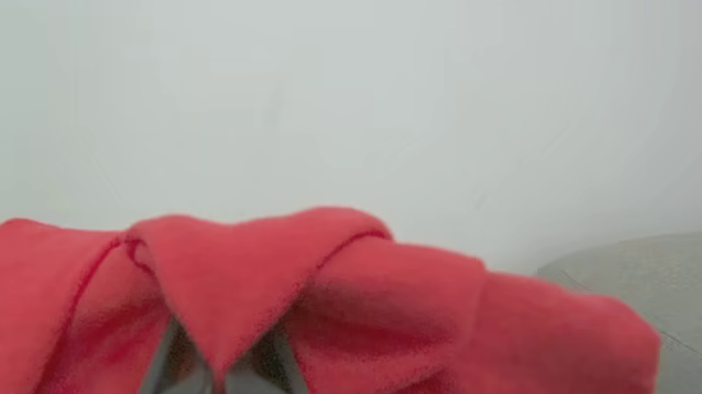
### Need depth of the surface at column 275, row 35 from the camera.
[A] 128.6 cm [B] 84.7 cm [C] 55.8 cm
[C]

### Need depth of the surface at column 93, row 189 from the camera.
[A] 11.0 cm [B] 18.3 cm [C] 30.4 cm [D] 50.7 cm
[D]

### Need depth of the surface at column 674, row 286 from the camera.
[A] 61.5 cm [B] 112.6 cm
[A]

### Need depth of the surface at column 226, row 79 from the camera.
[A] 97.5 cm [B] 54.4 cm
[B]

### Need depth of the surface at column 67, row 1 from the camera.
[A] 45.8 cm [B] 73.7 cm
[A]

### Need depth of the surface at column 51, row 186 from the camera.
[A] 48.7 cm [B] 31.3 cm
[A]

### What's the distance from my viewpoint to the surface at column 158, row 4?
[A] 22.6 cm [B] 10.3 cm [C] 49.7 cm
[C]

